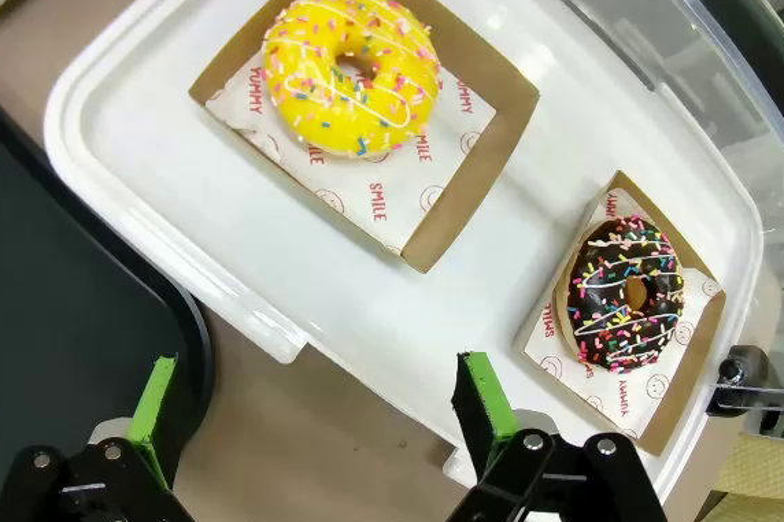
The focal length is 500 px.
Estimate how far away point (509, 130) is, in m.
0.27
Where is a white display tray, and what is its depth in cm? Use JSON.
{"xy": [181, 185], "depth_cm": 23.9}
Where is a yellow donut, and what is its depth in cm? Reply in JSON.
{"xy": [351, 117], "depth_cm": 23.0}
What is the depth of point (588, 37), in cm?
30.6
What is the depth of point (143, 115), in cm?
23.9
